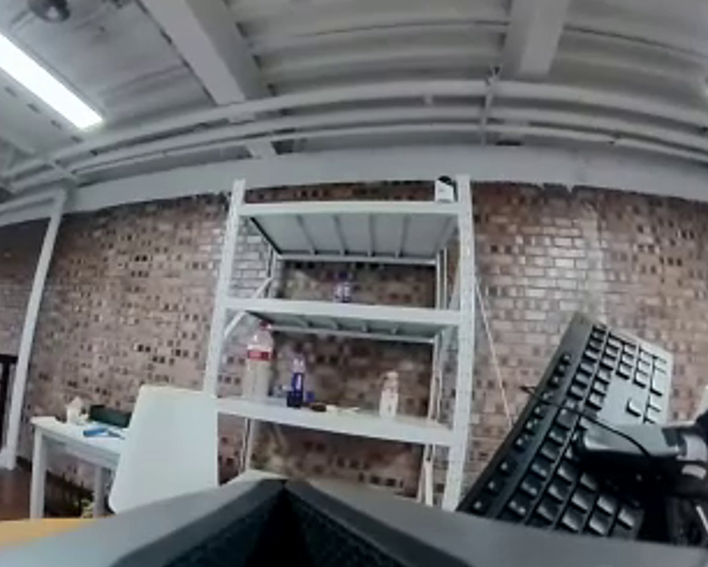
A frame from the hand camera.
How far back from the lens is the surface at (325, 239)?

Its depth is about 1.801 m.

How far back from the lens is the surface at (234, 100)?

Its depth is about 1.768 m.

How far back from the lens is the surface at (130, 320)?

Its depth is about 2.040 m.

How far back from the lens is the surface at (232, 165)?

Its depth is about 2.289 m.

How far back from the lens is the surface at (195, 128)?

Its depth is about 2.122 m.

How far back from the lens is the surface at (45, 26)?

Its depth is about 1.278 m.

